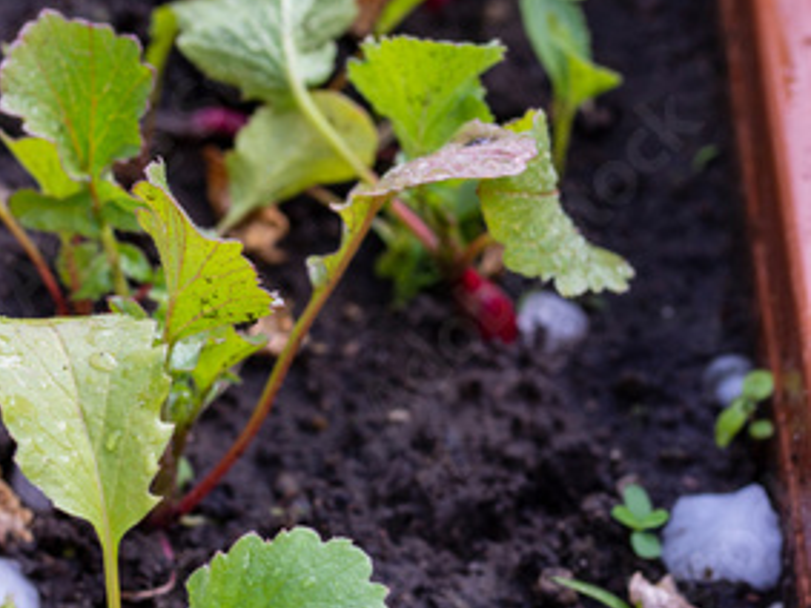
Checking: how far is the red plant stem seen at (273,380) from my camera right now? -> ~0.53 m
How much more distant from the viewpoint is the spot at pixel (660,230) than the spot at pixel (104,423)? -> ~0.15 m
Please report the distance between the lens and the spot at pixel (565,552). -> ~0.53 m
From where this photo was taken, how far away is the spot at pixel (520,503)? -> ~0.55 m
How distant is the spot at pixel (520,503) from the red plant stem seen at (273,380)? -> ~0.07 m
